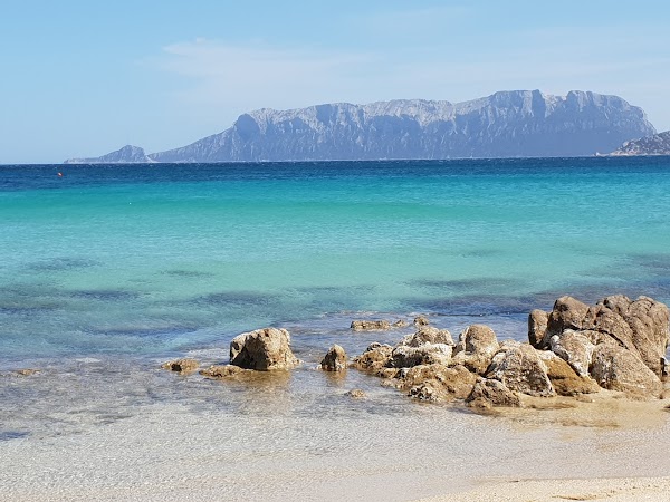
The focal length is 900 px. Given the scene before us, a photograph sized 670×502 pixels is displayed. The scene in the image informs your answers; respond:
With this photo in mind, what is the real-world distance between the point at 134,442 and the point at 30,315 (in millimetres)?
8629

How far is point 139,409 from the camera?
37.1 feet

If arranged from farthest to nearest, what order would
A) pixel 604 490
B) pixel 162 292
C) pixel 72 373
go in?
pixel 162 292 > pixel 72 373 > pixel 604 490

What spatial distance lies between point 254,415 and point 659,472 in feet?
15.7

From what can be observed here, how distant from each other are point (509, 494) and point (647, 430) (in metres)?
3.12

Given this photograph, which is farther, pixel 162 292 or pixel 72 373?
pixel 162 292

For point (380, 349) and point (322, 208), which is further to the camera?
point (322, 208)

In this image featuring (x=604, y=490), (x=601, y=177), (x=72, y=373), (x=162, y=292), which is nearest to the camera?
(x=604, y=490)

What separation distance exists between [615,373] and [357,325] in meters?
5.43

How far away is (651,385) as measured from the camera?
40.0 feet

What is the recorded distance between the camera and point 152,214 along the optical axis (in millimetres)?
43844

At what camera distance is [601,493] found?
26.1ft

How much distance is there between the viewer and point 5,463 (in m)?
9.24

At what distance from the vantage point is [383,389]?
12.4 meters

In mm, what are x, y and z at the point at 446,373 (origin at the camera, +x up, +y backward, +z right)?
(-1685, -12398, 1531)

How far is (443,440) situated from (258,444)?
6.78 ft

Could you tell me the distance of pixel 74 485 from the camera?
8.63 meters

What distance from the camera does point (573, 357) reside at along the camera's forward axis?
12.5 meters

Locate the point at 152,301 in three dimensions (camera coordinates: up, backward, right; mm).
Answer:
(-1092, -19344, -3925)

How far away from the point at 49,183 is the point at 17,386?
234 ft

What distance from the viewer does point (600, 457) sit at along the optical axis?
368 inches

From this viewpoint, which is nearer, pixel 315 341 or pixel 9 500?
pixel 9 500

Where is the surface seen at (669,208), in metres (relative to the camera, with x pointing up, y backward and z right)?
(2.11, -44.22, 16.43)
